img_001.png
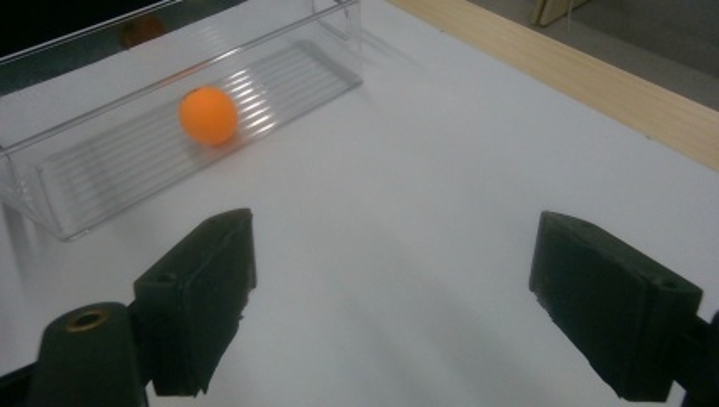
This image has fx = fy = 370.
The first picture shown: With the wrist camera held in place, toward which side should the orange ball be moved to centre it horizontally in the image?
Right
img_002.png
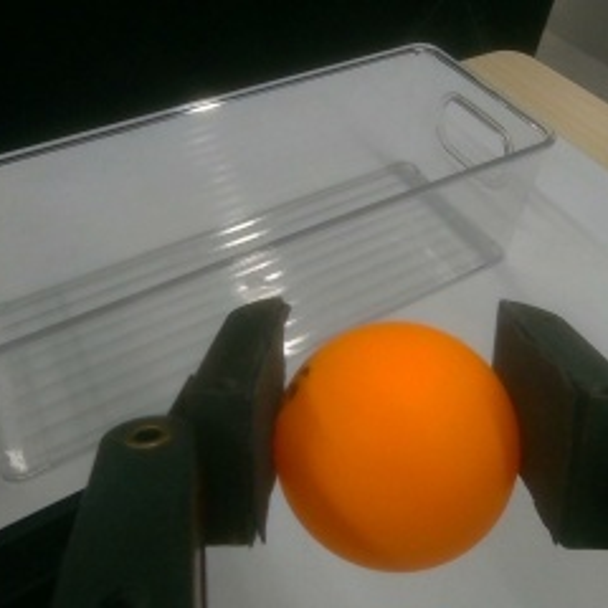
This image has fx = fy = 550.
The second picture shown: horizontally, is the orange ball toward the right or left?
Right
